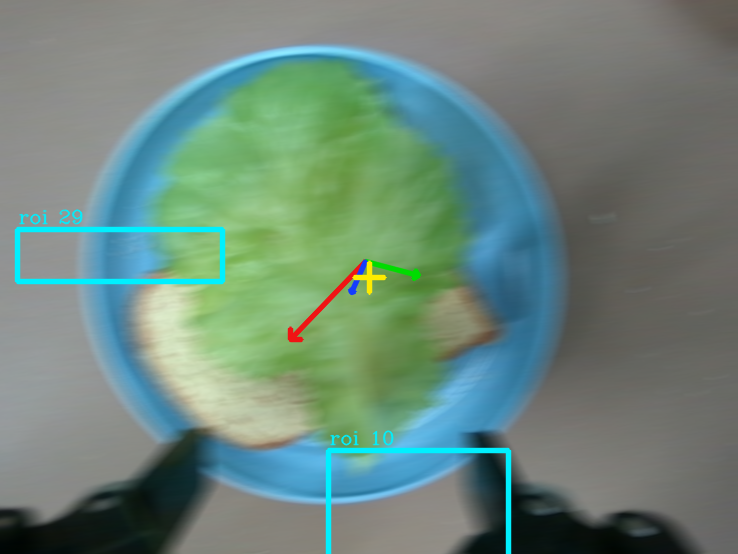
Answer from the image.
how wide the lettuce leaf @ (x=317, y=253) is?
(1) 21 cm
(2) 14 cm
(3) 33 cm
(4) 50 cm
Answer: 2
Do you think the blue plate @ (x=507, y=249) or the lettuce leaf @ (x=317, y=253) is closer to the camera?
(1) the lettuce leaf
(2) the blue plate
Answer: 1
